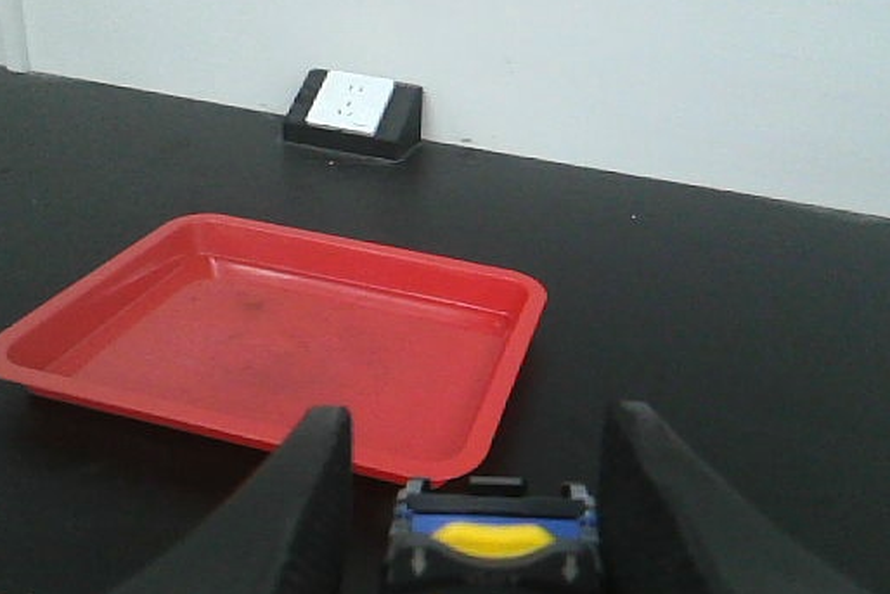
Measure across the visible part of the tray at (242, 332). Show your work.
Physical span ≈ 33.3 cm
Opposite edges: (58, 294), (509, 387)
Span in the image = sqrt((509 - 58)^2 + (387 - 294)^2) = 460 px
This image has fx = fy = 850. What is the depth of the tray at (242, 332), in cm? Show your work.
Depth = focal length * physical span / span in the image = 850 * 33.3 / 460 = 61.5 cm
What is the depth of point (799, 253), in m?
0.867
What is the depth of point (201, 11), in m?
1.089
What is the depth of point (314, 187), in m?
0.915
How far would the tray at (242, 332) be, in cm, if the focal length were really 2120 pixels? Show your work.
Depth = focal length * physical span / span in the image = 2120 * 33.3 / 460 = 153.5 cm
